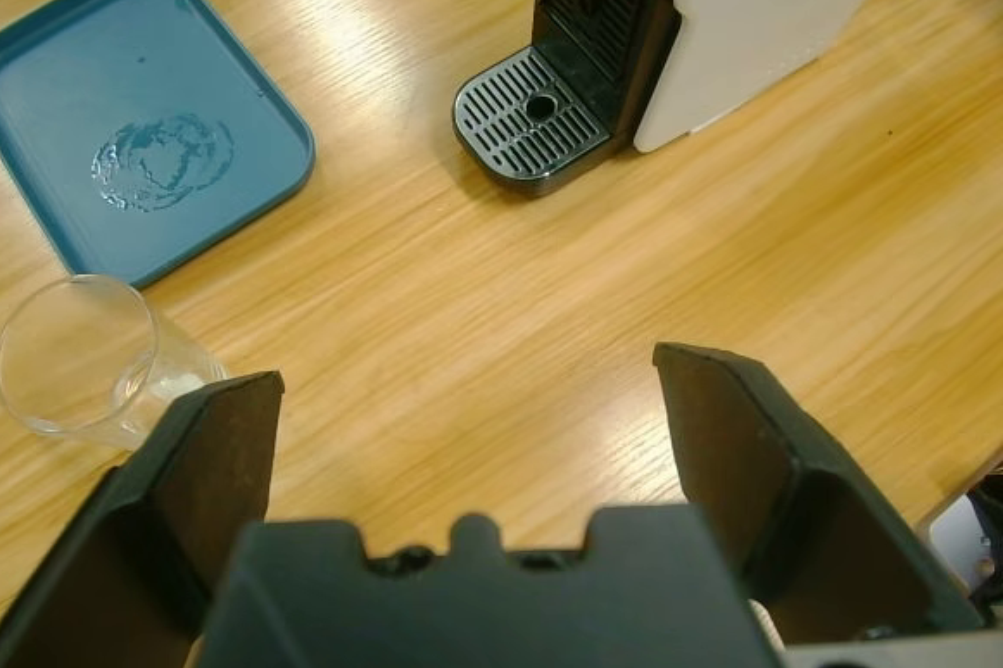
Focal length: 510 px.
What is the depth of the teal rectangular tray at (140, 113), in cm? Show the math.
Physical size ≈ 17.2 cm
Edge pixels: (20, 191), (247, 52)
Size in pixels = √((247 − 20)² + (191 − 52)²) = 266 px
Depth = focal length × physical size ÷ size in pixels = 510 × 17.2 ÷ 266 = 33.0 cm
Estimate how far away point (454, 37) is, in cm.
35.9
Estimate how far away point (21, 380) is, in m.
0.227
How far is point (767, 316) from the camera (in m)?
0.313
